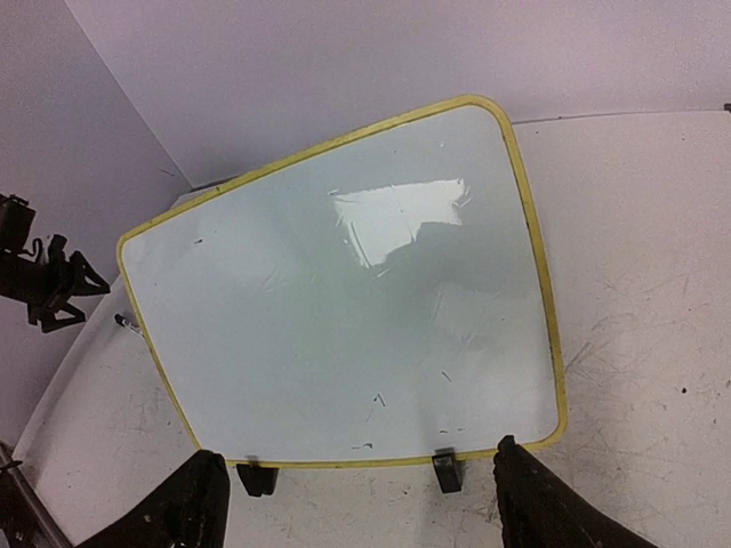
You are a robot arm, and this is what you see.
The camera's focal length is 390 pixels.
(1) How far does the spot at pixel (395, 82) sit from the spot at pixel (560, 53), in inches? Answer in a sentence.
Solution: The Euclidean distance from the spot at pixel (560, 53) to the spot at pixel (395, 82) measures 10.1 in.
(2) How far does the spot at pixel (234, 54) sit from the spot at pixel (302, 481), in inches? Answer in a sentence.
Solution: The Euclidean distance from the spot at pixel (302, 481) to the spot at pixel (234, 54) measures 26.4 in.
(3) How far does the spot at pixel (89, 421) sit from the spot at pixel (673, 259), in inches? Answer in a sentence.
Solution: The Euclidean distance from the spot at pixel (673, 259) to the spot at pixel (89, 421) measures 28.7 in.
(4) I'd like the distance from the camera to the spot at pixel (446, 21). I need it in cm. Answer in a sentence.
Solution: The distance from the camera to the spot at pixel (446, 21) is 46.3 cm.
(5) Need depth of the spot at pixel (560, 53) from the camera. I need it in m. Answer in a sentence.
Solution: The distance from the camera to the spot at pixel (560, 53) is 0.437 m.
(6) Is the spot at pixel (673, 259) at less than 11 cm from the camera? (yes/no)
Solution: no
